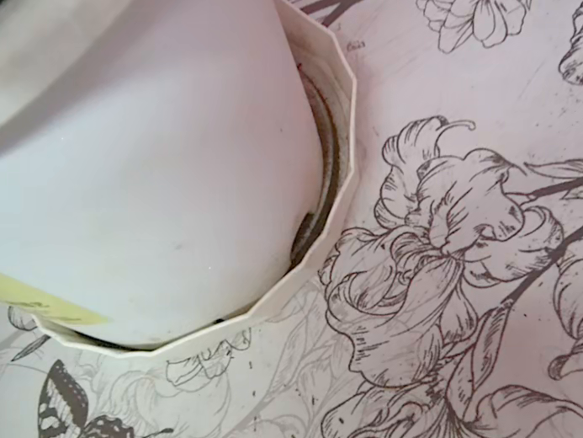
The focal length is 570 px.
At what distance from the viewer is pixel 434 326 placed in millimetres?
199

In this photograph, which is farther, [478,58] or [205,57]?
[478,58]

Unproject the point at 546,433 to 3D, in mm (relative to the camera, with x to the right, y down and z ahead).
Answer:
(84, 65, 171)

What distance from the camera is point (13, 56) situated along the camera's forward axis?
10.2 cm

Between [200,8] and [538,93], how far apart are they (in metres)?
0.149

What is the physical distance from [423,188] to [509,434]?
0.095 m

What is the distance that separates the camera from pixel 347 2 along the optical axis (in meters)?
0.284

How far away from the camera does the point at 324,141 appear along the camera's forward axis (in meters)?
0.245

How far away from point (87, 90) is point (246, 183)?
0.063m

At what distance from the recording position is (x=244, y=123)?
168mm

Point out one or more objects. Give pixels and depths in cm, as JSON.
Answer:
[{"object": "white plant pot", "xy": [103, 159], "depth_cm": 13.7}]

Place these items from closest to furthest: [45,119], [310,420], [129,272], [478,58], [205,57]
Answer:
1. [45,119]
2. [205,57]
3. [129,272]
4. [310,420]
5. [478,58]

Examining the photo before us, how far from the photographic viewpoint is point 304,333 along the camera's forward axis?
0.708 ft

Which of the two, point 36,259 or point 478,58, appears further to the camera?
point 478,58

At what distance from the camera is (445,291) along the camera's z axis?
0.204 metres

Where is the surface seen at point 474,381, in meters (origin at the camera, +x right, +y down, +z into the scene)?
(0.064, 0.052, 0.186)

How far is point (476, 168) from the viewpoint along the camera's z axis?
222 mm

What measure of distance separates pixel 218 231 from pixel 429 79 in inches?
4.81
